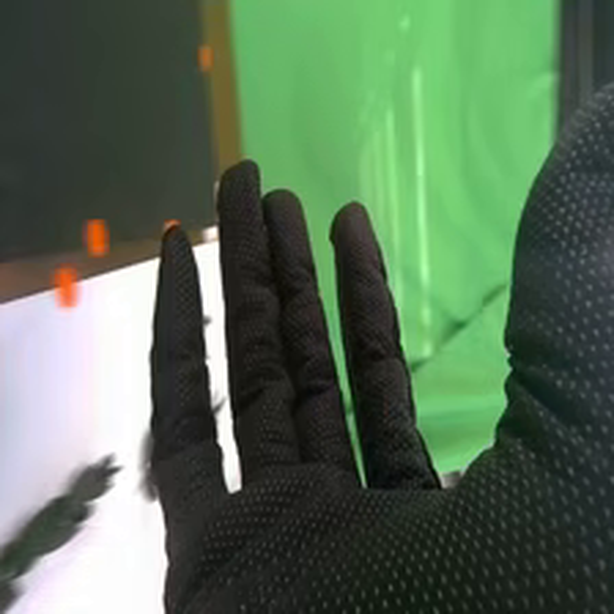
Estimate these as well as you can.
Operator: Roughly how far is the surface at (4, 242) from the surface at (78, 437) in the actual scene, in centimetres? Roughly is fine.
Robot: 6 centimetres
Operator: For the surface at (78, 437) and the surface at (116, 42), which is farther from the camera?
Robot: The surface at (116, 42)
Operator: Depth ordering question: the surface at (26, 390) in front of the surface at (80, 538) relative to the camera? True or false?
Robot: True
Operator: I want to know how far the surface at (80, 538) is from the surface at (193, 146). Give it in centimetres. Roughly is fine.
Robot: 23 centimetres
